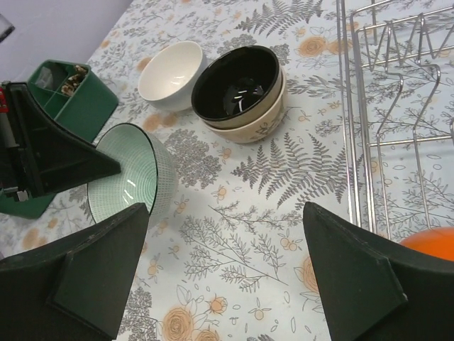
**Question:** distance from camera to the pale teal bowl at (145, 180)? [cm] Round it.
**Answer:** approximately 31 cm

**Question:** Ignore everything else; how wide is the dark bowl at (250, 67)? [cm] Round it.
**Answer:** approximately 11 cm

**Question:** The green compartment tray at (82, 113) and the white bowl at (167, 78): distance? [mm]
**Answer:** approximately 176 mm

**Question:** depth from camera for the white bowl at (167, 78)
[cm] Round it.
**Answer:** approximately 47 cm

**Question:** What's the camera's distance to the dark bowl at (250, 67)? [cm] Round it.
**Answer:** approximately 35 cm

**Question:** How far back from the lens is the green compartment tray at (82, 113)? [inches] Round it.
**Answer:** approximately 20 in

